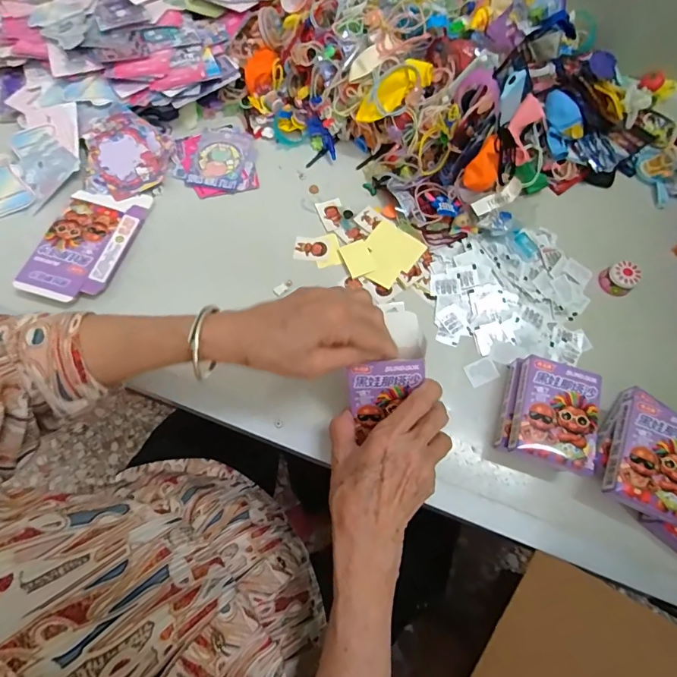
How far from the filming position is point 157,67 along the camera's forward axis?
50.4cm

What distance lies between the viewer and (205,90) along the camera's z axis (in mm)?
504

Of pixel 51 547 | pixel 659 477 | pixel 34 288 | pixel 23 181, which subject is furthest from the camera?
pixel 23 181

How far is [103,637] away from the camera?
0.214 meters

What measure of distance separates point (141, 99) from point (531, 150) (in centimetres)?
46.1

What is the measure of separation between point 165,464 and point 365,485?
296 millimetres

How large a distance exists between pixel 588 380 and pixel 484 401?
9.4 centimetres

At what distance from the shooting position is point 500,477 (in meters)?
0.401

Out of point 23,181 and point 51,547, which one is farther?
point 23,181

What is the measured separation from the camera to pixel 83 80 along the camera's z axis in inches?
20.06

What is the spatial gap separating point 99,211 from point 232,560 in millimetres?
391

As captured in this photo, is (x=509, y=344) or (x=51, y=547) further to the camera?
(x=509, y=344)

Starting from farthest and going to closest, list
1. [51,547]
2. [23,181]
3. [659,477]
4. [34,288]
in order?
[23,181] → [34,288] → [659,477] → [51,547]

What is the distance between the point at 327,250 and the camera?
47.8cm

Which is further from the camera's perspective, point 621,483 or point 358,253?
point 358,253

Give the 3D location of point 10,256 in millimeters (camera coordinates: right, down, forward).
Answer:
(-347, -86, 447)

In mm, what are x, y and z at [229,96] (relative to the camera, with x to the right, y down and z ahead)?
(-138, -306, 535)

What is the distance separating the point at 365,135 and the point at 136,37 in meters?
0.307

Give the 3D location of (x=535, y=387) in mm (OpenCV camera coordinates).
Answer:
(179, 44, 384)

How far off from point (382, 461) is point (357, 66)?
0.436 metres

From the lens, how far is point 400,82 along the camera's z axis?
46.0 cm

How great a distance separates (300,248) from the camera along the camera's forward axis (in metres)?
0.480

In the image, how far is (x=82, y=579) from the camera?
231 mm
